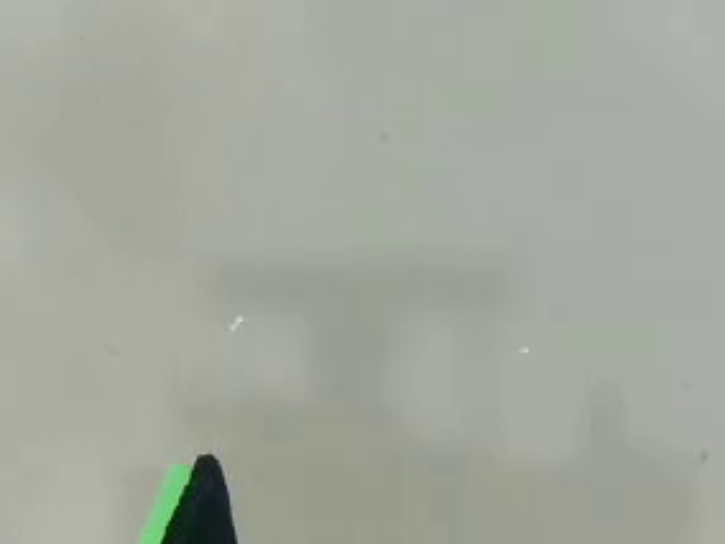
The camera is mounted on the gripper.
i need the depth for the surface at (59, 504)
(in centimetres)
24.4 cm from the camera.
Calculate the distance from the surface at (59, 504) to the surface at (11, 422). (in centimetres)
Somewhere around 2.6 cm.
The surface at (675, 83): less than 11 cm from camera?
No.
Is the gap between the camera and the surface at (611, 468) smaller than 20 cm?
No.
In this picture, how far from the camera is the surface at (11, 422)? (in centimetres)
That's 24.5 cm.
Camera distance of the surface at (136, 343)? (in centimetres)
24.8 cm or so.
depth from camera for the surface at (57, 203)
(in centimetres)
Somewhere near 25.0 cm.
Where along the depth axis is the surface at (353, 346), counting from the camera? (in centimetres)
About 24.9 cm.
